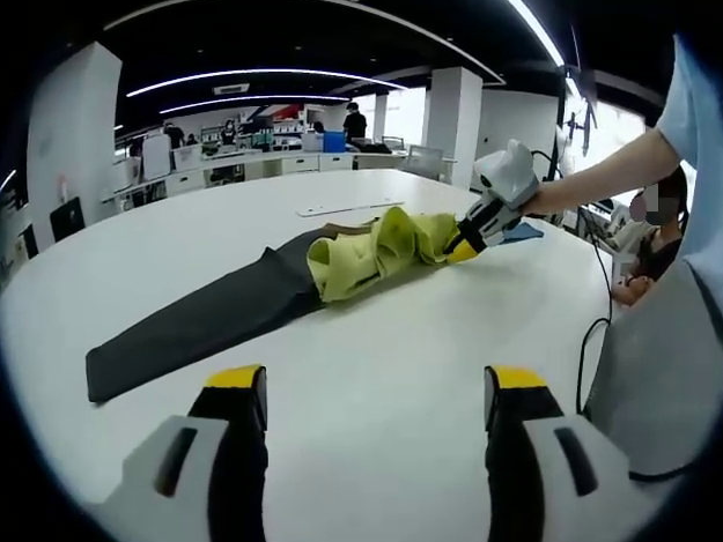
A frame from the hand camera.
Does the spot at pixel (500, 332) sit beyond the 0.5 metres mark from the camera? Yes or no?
No.
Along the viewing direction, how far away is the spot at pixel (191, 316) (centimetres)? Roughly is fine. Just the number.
23
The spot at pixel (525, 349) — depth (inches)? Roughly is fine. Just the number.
8
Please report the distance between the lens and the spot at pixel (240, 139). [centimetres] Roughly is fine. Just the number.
455
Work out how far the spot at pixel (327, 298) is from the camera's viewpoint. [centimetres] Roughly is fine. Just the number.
26
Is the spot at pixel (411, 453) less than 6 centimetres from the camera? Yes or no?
No.
